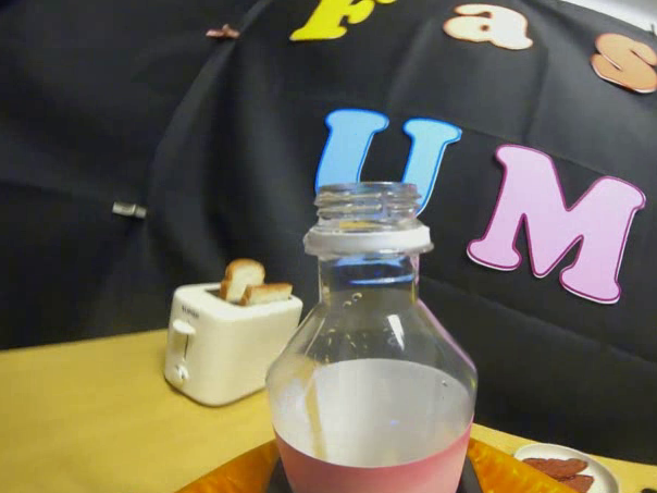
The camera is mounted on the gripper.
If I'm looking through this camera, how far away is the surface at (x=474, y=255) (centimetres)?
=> Estimated at 69.9 cm.
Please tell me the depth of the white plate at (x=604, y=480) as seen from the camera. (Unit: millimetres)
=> 302 mm.
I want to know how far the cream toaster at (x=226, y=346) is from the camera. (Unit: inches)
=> The camera is 18.1 in from the cream toaster at (x=226, y=346).
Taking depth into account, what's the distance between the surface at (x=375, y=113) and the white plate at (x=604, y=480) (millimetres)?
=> Around 1002 mm.
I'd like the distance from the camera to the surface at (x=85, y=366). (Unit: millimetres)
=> Estimated at 472 mm.
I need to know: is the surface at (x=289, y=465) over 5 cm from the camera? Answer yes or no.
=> yes
